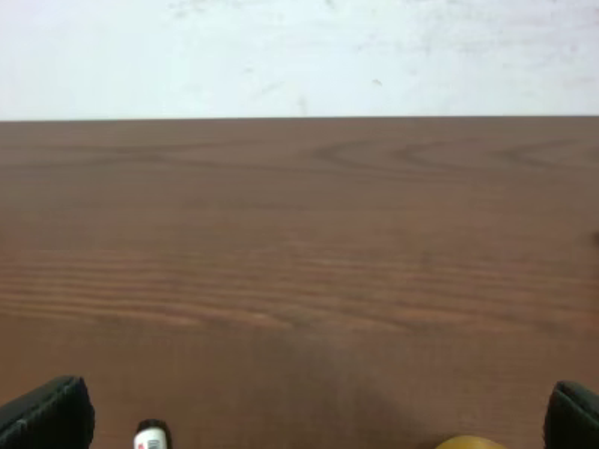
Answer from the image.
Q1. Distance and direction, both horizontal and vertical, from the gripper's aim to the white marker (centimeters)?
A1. Left 8.4 centimeters, then down 13.5 centimeters

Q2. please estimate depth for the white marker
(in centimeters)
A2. 25.1 centimeters

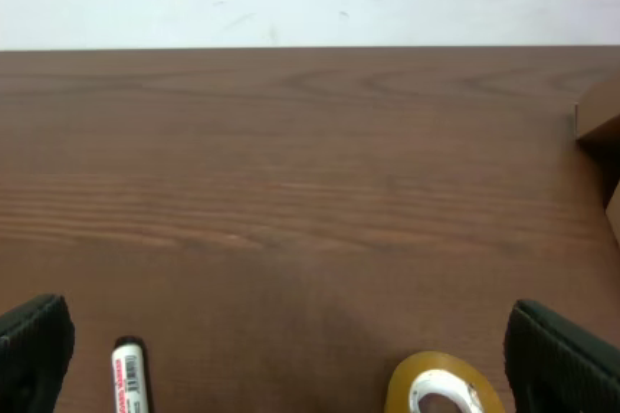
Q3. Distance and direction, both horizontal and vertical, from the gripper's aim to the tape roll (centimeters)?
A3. Right 7.4 centimeters, then down 12.6 centimeters

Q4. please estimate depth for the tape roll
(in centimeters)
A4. 23.2 centimeters

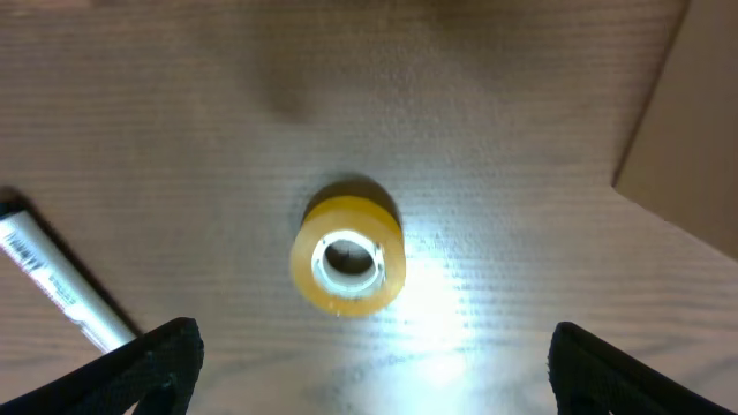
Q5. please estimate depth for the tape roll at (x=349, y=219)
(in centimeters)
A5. 16.6 centimeters

